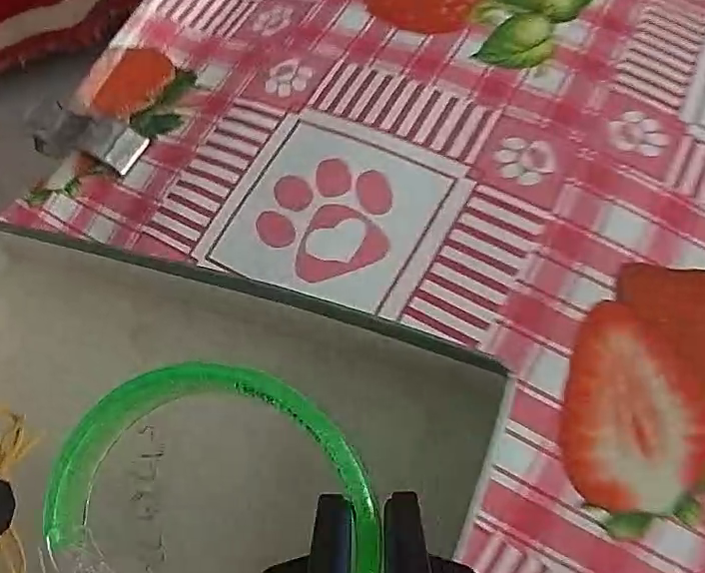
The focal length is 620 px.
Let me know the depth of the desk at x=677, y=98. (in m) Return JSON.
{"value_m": 0.192}
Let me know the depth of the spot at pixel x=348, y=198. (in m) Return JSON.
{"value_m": 0.204}
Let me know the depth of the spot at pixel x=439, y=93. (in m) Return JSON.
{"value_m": 0.212}
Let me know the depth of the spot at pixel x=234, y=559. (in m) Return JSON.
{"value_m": 0.162}
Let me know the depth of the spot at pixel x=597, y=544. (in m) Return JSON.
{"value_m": 0.147}
